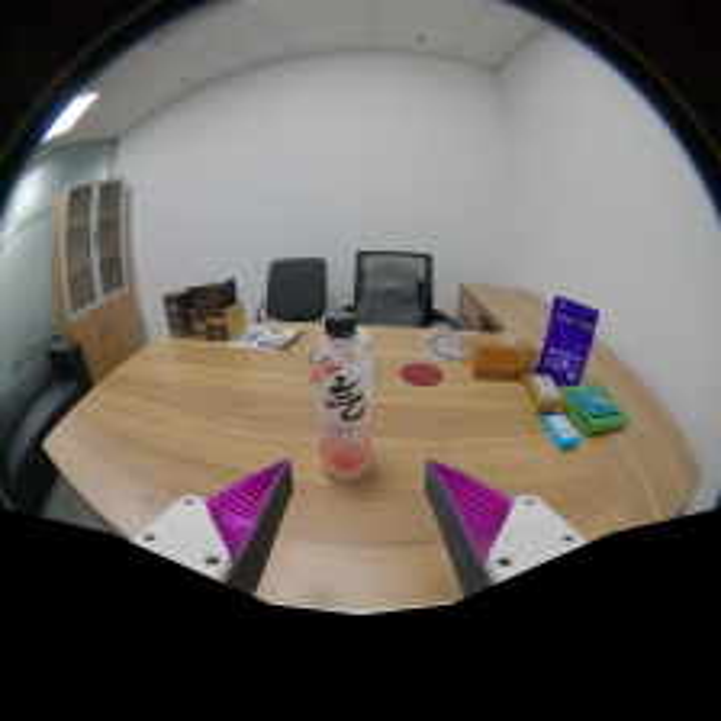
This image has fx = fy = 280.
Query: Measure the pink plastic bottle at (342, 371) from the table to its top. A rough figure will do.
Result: 205 mm
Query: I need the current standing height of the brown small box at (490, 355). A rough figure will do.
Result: 77 mm
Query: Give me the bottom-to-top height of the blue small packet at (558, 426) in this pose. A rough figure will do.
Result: 22 mm
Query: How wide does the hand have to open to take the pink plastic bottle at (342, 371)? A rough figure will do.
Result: 55 mm
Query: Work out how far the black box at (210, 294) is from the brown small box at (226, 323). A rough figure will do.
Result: 94 mm
